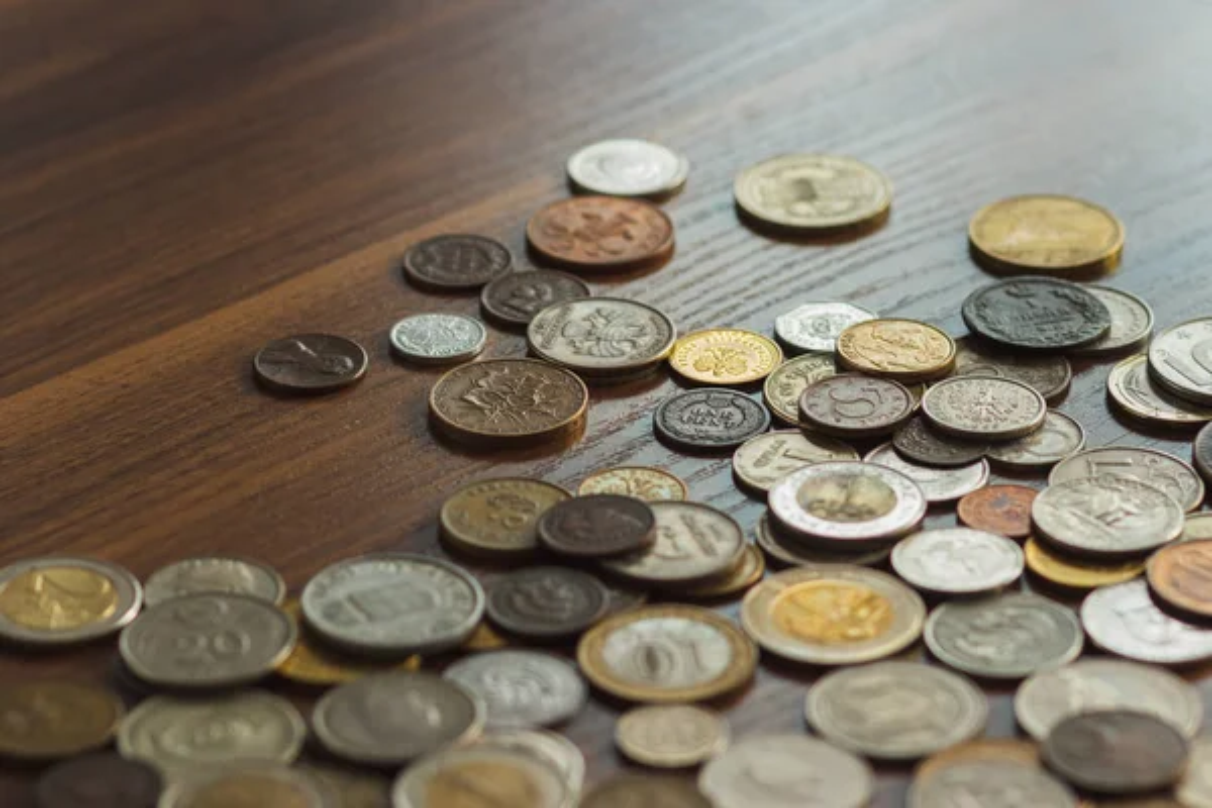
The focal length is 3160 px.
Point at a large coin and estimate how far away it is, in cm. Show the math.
Pixel: (392, 604)
Edges: (299, 602), (483, 604)
Apparent size = √((483 - 299)² + (604 - 602)²) = 184 px
True size ≈ 2.7 cm
Depth = focal length × true size / apparent size = 3160 × 2.7 / 184 = 46.4 cm
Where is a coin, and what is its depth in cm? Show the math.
Pixel: (833, 615)
Edges: (742, 613), (924, 617)
Apparent size = √((924 - 742)² + (617 - 613)²) = 182 px
True size ≈ 2.6 cm
Depth = focal length × true size / apparent size = 3160 × 2.6 / 182 = 45.1 cm
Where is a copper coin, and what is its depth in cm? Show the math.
Pixel: (600, 233)
Edges: (526, 231), (671, 233)
Apparent size = √((671 - 526)² + (233 - 231)²) = 145 px
True size ≈ 2.6 cm
Depth = focal length × true size / apparent size = 3160 × 2.6 / 145 = 56.7 cm
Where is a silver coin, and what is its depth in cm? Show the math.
Pixel: (1105, 695)
Edges: (1015, 695), (1198, 695)
Apparent size = 1198 - 1015 = 183 px
True size ≈ 2.6 cm
Depth = focal length × true size / apparent size = 3160 × 2.6 / 183 = 44.9 cm
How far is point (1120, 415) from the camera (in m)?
0.508
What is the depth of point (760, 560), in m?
0.471
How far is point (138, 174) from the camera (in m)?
0.580
